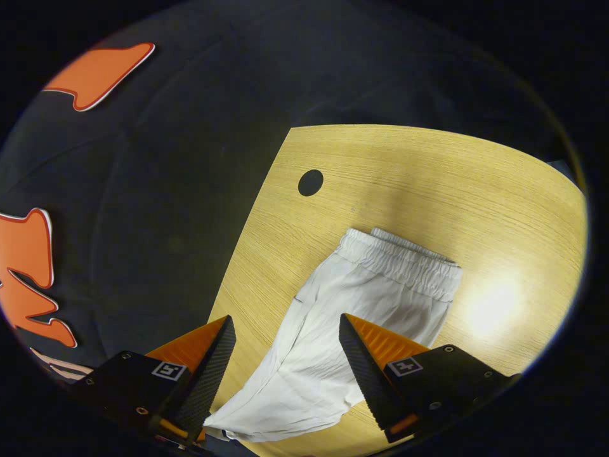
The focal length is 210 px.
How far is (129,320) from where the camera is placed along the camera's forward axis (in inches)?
11.12

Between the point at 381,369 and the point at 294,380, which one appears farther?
the point at 294,380

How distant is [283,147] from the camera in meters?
0.449

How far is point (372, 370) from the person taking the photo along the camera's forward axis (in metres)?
0.068

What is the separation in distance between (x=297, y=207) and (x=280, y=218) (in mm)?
46

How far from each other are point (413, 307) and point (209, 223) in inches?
15.42

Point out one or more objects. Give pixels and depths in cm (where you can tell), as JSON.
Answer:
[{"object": "white trousers", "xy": [356, 311]}, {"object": "worktop", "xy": [445, 183], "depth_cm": 20.7}, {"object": "waist", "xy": [401, 257], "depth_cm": 21.1}]

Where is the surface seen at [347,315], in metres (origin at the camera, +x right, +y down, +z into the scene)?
(0.033, 0.071, 0.134)

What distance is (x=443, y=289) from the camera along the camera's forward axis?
0.559ft

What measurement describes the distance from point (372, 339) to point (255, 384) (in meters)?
0.347

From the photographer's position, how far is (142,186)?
249 mm

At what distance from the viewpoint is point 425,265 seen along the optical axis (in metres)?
0.191

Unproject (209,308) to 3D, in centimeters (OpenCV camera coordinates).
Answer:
(-24.7, 24.4, 45.7)

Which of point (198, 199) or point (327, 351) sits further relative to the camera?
point (198, 199)

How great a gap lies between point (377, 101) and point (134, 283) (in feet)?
2.544

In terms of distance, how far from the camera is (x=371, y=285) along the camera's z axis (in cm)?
22.4

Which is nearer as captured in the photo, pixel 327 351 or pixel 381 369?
pixel 381 369

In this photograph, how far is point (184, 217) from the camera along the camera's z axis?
33.5cm
